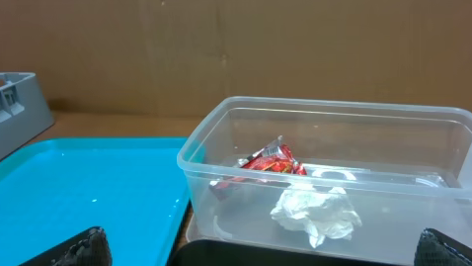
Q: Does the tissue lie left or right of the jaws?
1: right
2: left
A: 1: right
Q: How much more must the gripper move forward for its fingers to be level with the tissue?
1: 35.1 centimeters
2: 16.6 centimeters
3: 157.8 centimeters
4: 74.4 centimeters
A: 2: 16.6 centimeters
